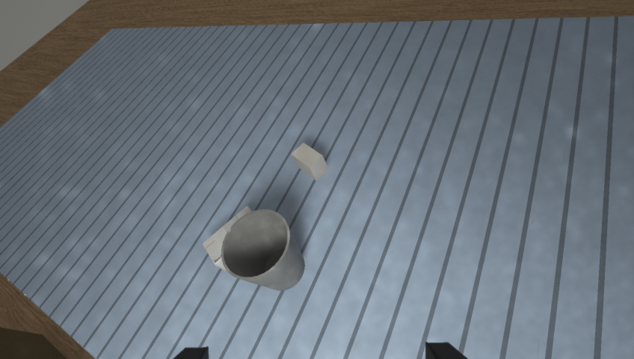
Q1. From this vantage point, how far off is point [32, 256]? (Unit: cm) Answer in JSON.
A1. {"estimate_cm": 62.3}

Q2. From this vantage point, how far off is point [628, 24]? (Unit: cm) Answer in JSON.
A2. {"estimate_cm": 50.8}

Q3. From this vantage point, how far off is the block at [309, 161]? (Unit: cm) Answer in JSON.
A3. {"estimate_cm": 49.6}

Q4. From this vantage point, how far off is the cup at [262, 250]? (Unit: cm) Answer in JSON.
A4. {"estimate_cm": 44.7}

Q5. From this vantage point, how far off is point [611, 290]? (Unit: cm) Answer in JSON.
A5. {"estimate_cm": 32.5}

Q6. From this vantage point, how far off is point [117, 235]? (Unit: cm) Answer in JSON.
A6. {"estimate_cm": 58.4}

